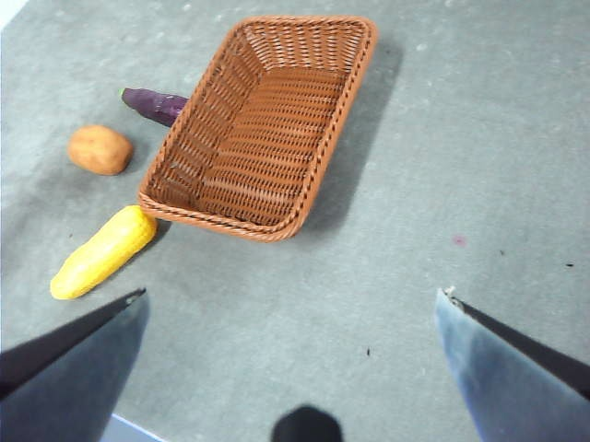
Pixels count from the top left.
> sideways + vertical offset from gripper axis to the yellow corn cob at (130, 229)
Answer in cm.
left: 18.3 cm, then down: 9.9 cm
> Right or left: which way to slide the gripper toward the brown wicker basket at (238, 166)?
left
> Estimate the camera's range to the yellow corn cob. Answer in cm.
44.6 cm
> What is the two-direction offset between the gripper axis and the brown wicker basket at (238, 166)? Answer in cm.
left: 7.5 cm, then down: 4.6 cm
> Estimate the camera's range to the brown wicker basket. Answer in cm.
48.9 cm
